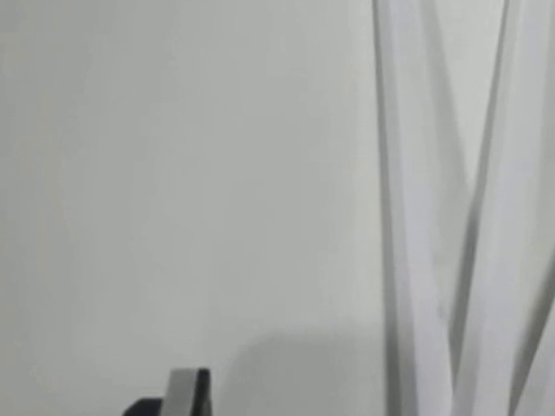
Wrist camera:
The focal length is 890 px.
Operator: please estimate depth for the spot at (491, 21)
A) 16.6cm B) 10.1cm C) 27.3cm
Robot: A
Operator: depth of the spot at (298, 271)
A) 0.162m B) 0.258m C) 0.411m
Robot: A
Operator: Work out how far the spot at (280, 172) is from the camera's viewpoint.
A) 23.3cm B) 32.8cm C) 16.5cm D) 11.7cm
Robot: C
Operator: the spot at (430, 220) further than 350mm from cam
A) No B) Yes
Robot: A
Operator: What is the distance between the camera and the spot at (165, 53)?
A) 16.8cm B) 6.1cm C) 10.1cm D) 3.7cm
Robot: A
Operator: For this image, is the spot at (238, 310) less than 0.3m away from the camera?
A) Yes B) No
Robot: A
